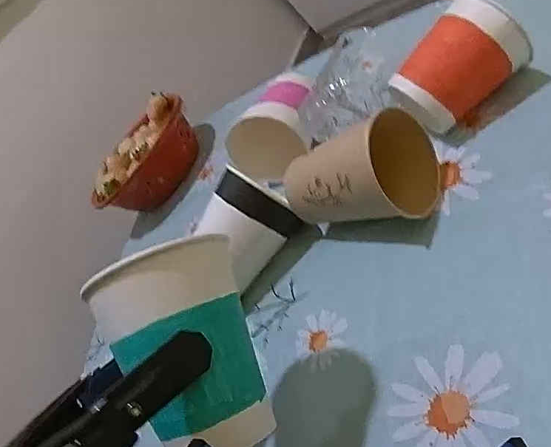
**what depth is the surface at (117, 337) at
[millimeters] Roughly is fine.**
178

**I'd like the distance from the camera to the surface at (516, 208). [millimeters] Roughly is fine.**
232

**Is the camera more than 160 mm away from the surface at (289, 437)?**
yes

